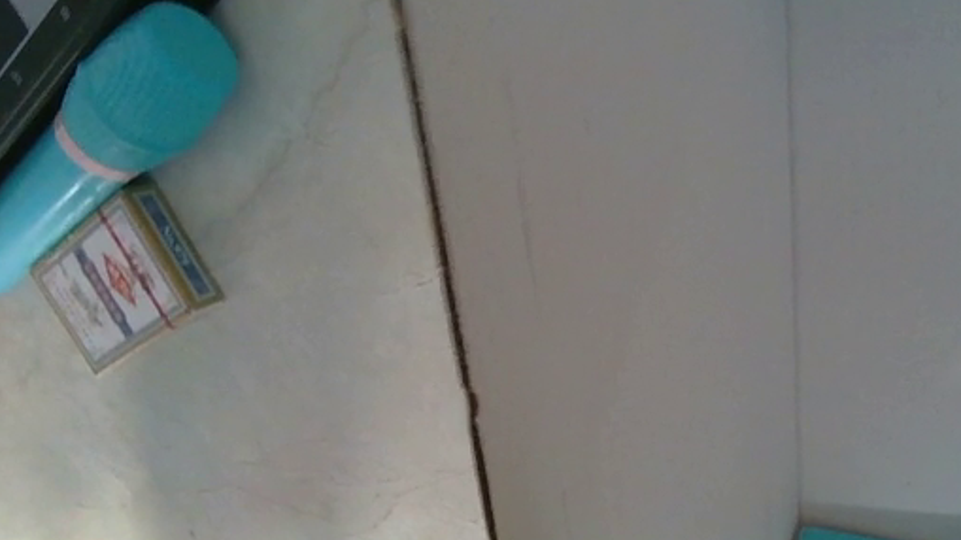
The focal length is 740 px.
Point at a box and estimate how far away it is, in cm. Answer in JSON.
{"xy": [125, 282], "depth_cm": 32.8}
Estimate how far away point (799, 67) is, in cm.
21.1
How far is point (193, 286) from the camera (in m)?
0.323
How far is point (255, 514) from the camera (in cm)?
38.1
